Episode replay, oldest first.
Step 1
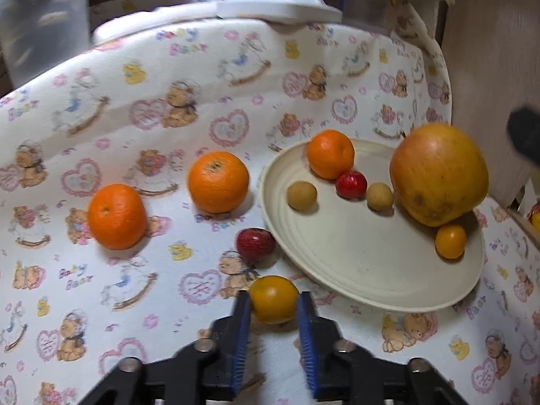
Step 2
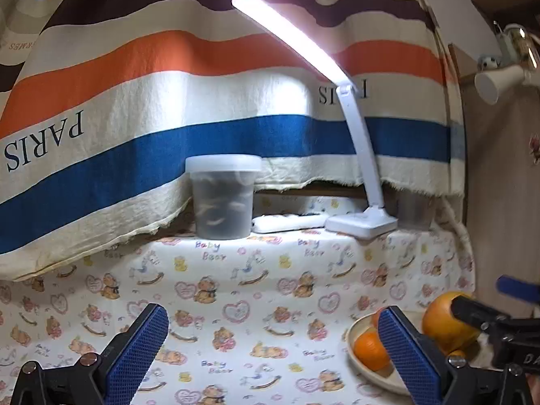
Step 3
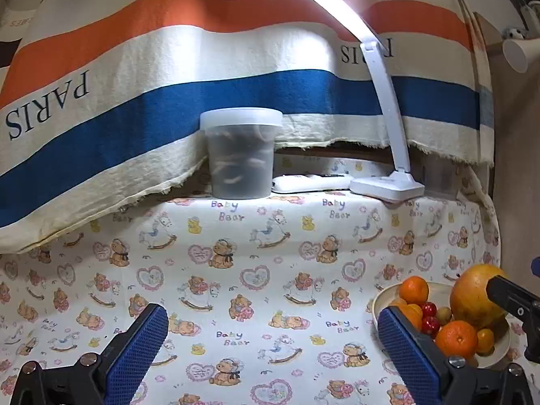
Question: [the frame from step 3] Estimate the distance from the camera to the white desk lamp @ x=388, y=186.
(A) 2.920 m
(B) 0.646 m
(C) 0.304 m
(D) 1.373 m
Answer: C

